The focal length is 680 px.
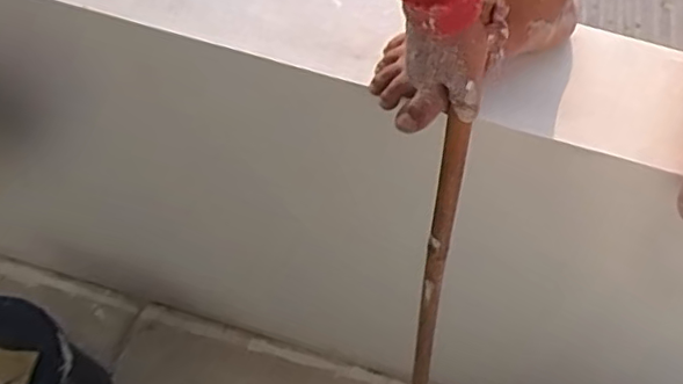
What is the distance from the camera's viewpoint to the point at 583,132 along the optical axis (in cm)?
63.3

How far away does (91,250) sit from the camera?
1600mm

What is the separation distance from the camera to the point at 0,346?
1495mm

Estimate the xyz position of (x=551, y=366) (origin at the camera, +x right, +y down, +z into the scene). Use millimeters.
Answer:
(431, 356, 1343)

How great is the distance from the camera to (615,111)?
25.21 inches

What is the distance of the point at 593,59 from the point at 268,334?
4.484ft

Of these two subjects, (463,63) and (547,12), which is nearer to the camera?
(463,63)

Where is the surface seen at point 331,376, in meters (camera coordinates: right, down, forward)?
(-0.014, 0.468, 1.779)

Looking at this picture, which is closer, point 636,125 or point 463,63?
point 463,63

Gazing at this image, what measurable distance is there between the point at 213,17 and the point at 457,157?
31.4cm

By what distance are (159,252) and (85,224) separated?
161 mm

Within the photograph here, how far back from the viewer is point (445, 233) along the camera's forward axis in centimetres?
65.6

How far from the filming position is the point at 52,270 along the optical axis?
1906 mm

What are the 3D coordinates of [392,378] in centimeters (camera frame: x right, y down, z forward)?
(14.0, 47.7, 175.9)

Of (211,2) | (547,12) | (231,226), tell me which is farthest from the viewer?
(231,226)

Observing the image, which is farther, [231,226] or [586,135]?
[231,226]

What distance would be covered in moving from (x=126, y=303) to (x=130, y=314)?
3.3 cm

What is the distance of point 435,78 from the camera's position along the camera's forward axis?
482 millimetres

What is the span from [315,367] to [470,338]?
0.623 meters

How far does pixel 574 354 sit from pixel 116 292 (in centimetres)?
120.3

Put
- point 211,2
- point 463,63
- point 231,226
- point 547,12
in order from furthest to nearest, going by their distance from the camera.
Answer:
point 231,226, point 211,2, point 547,12, point 463,63

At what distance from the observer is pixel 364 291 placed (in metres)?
1.485

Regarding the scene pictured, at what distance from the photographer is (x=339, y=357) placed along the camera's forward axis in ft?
5.935
